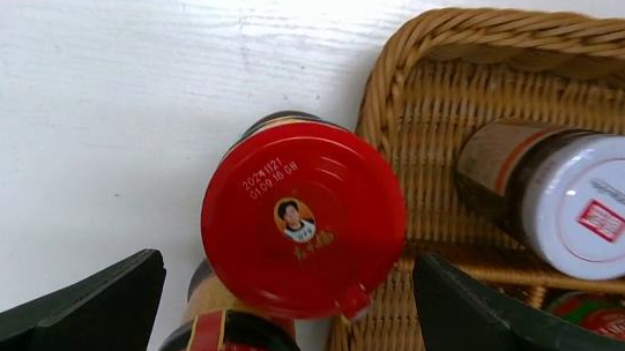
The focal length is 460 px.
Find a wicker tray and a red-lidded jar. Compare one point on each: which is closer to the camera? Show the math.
Wicker tray: at (455, 71), depth ≈ 25.8 cm
Red-lidded jar: at (304, 213), depth ≈ 14.2 cm
Depths: 14.2 < 25.8
Closer to the camera: red-lidded jar
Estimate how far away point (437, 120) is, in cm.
26.7
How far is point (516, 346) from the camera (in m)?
0.076
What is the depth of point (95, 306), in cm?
10.4
